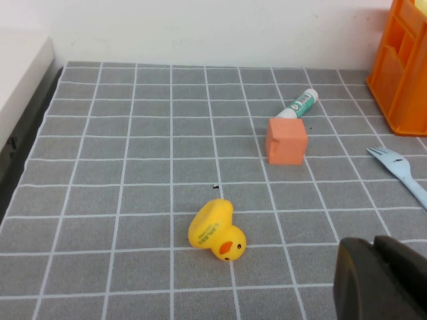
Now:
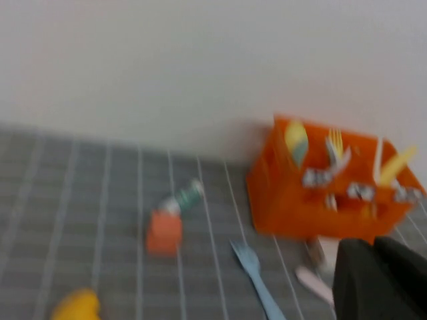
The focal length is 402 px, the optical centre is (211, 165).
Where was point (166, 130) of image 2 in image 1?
[264, 40]
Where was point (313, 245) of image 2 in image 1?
out of view
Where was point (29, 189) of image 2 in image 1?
[133, 115]
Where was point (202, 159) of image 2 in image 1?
[310, 70]
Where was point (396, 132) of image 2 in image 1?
out of view
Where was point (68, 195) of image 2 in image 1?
[173, 117]
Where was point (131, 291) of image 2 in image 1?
[262, 200]
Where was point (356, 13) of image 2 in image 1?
out of view
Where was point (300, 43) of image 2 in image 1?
out of view
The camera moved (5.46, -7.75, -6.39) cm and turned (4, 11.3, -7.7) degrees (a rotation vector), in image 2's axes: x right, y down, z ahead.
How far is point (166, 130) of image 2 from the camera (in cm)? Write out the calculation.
In image 1: (264, 40)
Lens distortion: small
With the camera's turn undone = (264, 40) rotated by (-4, -11.3, 7.7) degrees = (198, 74)
Shift in y = 74 - 130 = -56 px
Pixels from centre = 74 - 165 = -91 px
Depth = (focal length · move down - pixels from centre · move ahead) / shift = (402 · (-7.75) - (-91) · (-6.39)) / (-56) = (-3115.5 - 581.49) / (-56) = -3696.99 / (-56) = 66.0 cm
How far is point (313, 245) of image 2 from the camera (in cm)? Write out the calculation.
In image 1: out of view, so can't triangulate
Depth ≈ 58.5 cm
